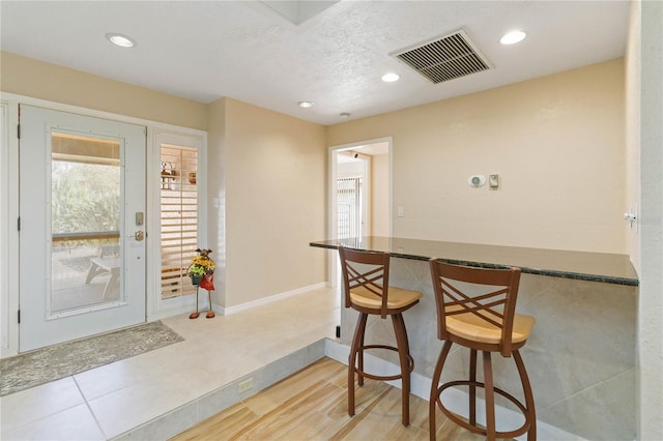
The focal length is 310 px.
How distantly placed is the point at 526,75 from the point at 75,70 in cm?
418

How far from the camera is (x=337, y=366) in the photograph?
2.63 meters

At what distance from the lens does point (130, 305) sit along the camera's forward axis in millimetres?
3172

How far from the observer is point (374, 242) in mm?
2480

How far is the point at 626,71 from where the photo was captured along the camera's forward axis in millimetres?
2326

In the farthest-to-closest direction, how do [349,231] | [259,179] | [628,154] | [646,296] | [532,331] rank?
[349,231], [259,179], [628,154], [532,331], [646,296]

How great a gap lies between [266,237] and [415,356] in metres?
2.40

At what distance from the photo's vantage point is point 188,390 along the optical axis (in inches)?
80.3

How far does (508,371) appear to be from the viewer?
1.82m

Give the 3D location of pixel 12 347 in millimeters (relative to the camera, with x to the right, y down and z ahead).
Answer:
(-2627, 1047, 2529)

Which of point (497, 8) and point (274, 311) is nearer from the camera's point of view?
point (497, 8)

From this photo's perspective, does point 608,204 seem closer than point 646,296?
No

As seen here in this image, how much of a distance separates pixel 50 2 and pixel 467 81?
10.7ft

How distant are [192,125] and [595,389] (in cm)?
412

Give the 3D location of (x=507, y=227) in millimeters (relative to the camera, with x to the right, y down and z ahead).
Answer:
(1798, 69, 3141)

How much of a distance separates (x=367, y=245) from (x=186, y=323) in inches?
88.4

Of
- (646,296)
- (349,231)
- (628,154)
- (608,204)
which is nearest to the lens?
(646,296)

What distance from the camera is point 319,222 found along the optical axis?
472 cm

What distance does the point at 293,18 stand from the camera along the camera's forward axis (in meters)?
2.10

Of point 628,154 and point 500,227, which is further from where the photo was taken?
point 500,227

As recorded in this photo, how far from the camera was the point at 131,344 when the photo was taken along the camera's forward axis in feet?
9.05

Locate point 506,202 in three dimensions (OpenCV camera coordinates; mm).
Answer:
(1789, -186, 3143)

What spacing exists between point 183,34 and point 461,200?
3.02 metres
